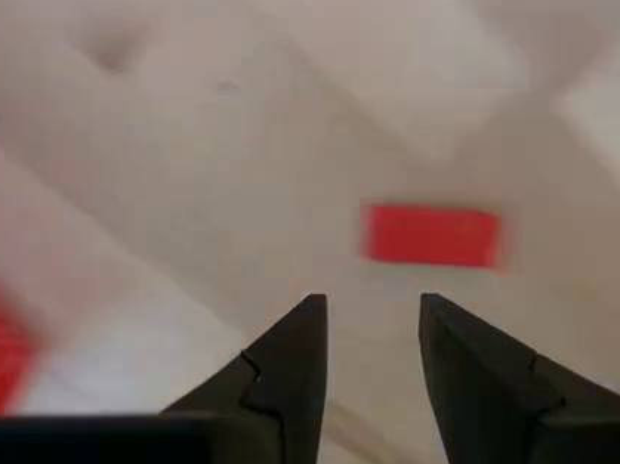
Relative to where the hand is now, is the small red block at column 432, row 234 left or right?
right
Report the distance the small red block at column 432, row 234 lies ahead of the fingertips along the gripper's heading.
around 7 cm
